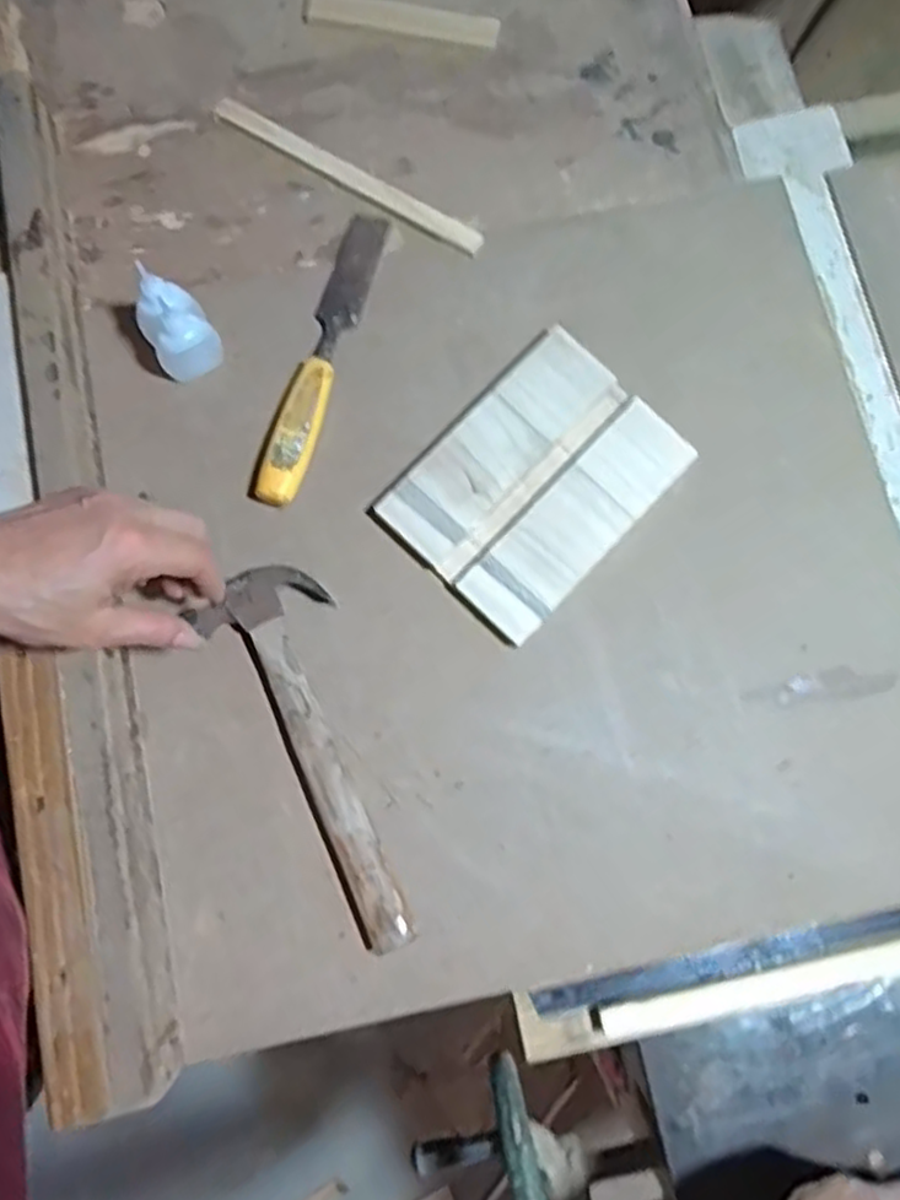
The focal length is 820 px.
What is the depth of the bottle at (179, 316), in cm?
56.8
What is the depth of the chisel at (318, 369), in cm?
59.7
